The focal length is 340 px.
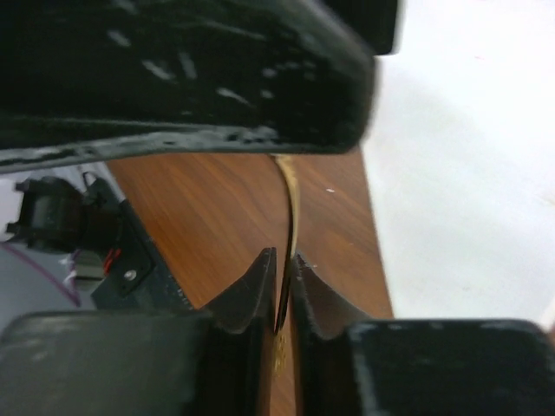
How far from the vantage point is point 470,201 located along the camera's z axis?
334 mm

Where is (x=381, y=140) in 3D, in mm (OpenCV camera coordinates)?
(110, -82, 384)

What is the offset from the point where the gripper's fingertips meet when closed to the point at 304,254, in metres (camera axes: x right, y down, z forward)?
(0.025, 0.029, 0.243)

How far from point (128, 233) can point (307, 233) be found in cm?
27.2

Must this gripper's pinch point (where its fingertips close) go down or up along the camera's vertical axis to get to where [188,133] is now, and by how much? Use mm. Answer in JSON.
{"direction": "up", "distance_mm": 30}

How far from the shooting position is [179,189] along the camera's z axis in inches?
19.24

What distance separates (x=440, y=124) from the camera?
14.27 inches

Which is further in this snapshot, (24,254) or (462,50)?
(24,254)

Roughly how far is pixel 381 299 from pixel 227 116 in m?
0.33

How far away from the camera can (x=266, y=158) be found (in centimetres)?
44.2

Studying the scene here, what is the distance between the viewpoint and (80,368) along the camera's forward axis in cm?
3.1

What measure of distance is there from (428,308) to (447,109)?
209mm

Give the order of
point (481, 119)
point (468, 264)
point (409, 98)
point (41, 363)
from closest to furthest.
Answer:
point (41, 363) < point (468, 264) < point (481, 119) < point (409, 98)

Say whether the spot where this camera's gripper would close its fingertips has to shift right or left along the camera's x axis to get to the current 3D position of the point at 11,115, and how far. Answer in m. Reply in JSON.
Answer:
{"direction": "left", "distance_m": 0.042}

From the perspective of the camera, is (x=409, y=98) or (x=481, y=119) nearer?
(x=481, y=119)

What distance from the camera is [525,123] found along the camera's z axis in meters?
0.33

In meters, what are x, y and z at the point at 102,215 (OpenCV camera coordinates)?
(-0.255, 0.003, 0.475)

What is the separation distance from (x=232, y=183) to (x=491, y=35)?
34.1 centimetres

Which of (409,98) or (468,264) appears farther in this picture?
(409,98)

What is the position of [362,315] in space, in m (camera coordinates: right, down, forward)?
(0.017, 0.023, 0.076)

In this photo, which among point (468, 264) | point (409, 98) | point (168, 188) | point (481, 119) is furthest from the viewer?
point (168, 188)

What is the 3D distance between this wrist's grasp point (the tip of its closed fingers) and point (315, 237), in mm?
245

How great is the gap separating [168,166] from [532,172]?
1.472 feet

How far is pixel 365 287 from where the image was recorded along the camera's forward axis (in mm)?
357

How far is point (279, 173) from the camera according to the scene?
42.9 centimetres

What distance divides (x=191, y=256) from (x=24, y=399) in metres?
0.44

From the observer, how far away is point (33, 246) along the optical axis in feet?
1.28
